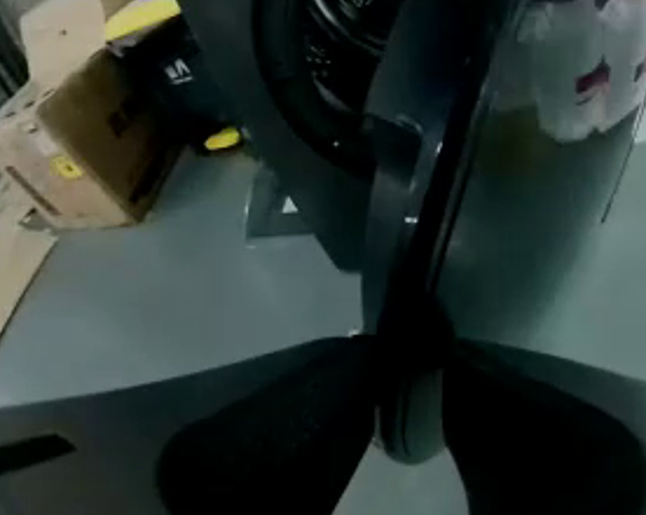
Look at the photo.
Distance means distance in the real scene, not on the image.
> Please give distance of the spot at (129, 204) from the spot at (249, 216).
43.8 cm
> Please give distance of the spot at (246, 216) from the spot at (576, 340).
77.6 cm
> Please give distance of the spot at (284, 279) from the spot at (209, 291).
19.4 cm
